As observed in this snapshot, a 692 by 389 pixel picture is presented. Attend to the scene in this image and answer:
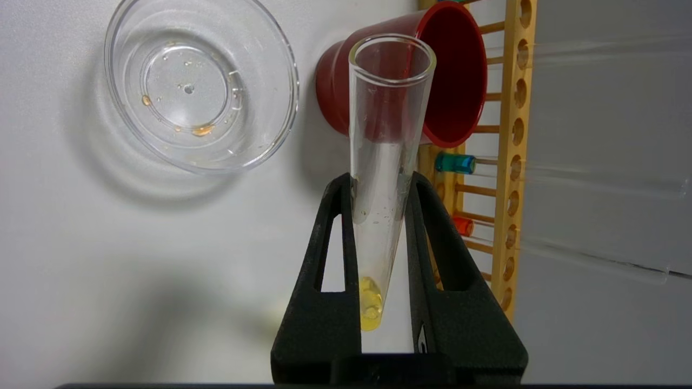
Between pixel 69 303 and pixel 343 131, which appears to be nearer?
pixel 69 303

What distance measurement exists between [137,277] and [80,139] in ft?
0.242

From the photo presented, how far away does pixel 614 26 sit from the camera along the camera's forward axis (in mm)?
386

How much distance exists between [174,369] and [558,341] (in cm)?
49.2

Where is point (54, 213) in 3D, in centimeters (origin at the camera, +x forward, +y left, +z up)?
(15.7, 13.3, -0.7)

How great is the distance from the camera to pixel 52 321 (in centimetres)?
16.2

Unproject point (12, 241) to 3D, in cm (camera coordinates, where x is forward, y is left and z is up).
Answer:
(14.9, 14.3, -1.8)

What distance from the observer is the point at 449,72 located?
239 mm

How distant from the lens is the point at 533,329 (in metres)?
0.508

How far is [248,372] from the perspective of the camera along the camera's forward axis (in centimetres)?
24.0

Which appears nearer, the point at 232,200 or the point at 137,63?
the point at 137,63

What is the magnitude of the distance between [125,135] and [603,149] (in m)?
0.476

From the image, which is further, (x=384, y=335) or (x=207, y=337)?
(x=384, y=335)

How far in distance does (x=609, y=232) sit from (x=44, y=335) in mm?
522

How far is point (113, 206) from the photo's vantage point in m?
0.173

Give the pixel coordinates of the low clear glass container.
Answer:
[200, 81]

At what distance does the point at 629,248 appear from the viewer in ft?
1.335

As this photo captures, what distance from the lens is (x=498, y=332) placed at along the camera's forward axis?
0.270 feet
